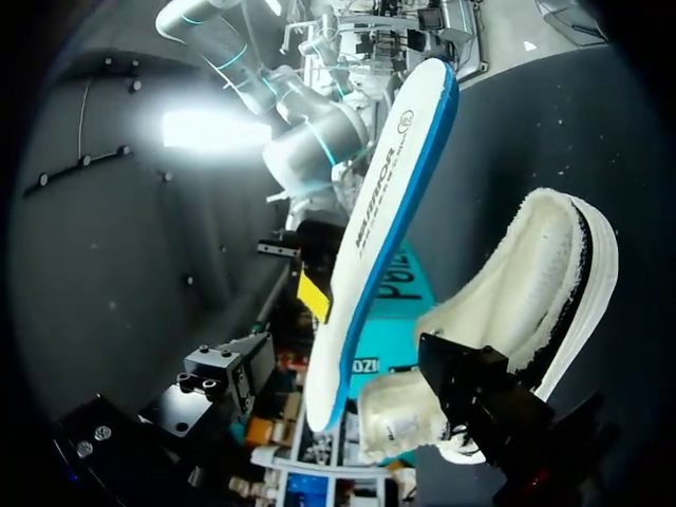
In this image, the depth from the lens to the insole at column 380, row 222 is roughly 8.3 cm.
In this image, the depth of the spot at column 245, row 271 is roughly 402.9 cm.
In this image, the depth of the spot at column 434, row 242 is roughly 41.9 cm.
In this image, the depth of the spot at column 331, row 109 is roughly 31.2 cm.
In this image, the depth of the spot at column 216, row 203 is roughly 289.6 cm.
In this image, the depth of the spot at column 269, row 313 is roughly 378.8 cm.
